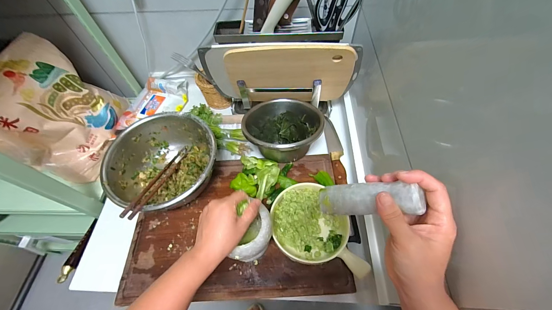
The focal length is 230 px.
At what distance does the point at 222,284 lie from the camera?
449mm

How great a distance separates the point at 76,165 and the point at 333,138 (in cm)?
66.8

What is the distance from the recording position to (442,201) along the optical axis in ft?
0.719

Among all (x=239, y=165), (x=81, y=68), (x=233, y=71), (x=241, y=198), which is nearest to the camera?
(x=241, y=198)

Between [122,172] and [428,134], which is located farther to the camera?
[428,134]

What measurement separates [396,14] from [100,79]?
36.36 inches

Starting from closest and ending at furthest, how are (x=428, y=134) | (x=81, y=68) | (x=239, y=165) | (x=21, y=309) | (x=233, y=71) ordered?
(x=233, y=71) → (x=239, y=165) → (x=428, y=134) → (x=81, y=68) → (x=21, y=309)

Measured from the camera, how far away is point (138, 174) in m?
0.568

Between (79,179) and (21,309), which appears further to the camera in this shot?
(21,309)

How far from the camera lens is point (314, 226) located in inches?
18.68

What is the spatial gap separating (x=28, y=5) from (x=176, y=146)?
509mm

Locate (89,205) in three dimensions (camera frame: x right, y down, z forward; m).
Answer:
(-0.454, 0.122, 0.568)

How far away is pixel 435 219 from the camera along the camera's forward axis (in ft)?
0.726

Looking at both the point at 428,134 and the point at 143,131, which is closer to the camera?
the point at 143,131

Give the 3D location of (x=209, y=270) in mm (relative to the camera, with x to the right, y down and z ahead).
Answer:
(-89, 155, 312)

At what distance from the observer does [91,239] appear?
54.8cm

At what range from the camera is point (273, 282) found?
1.463 ft

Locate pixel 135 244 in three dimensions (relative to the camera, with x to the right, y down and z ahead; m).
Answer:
(-0.303, 0.193, 0.505)

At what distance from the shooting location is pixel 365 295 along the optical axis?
443 millimetres

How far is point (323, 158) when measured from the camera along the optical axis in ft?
1.938

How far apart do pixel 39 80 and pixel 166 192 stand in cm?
38.6

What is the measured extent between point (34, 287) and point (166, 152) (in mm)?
1471

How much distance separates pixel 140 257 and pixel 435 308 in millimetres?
512
